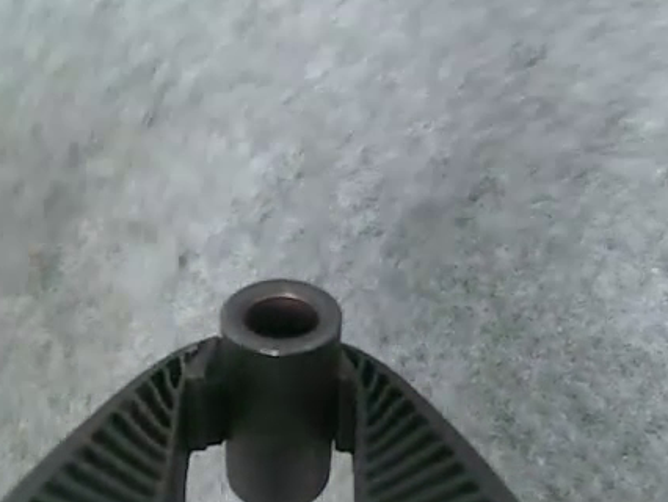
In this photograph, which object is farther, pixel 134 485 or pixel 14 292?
pixel 14 292

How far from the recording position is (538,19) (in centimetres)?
25.2

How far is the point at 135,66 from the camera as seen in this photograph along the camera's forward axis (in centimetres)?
29.4

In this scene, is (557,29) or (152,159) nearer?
(557,29)

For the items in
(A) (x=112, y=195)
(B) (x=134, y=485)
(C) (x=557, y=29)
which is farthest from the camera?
(A) (x=112, y=195)

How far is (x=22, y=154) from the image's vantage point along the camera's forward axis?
0.29 m

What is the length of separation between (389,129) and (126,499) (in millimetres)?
185

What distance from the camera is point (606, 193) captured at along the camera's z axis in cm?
22.6

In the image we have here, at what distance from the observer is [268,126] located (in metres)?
0.27

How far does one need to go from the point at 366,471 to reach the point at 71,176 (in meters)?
0.22

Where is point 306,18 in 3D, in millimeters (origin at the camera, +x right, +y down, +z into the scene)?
(-11, -92, 279)

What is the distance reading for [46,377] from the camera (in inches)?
10.04

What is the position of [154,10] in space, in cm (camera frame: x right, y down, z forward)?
(-7.7, -10.4, 30.2)

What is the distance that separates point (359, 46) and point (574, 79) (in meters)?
0.08

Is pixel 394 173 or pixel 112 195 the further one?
pixel 112 195

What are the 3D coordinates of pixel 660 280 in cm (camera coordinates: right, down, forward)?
(9.5, 0.8, 21.3)

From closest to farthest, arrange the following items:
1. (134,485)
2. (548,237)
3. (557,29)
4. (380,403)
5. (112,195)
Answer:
(134,485) < (380,403) < (548,237) < (557,29) < (112,195)

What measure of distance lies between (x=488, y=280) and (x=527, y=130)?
5.3 centimetres

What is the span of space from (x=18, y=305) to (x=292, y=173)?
4.61 inches

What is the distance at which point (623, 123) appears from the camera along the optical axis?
232 millimetres

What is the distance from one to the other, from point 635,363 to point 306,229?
0.11 metres

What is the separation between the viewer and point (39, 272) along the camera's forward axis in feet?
0.89

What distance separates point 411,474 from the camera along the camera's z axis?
98 millimetres
